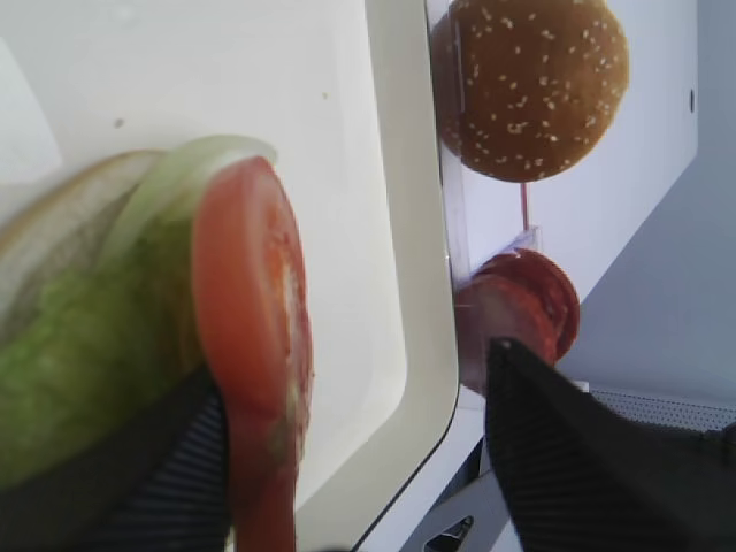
point (x=593, y=215) camera depth ... 23.2 inches
3D distance between point (x=593, y=215) and point (x=544, y=314) ... 14.3 inches
line length point (x=610, y=237) to point (x=719, y=107) ... 42.5 inches
closest to lens, point (x=554, y=107) or point (x=143, y=128) ... point (x=143, y=128)
camera range to point (x=544, y=314) ... 10.5 inches
measured depth of point (x=643, y=289) ... 73.2 inches
point (x=610, y=237) camera distance ... 26.0 inches
distance from camera to point (x=719, y=107) ... 57.8 inches
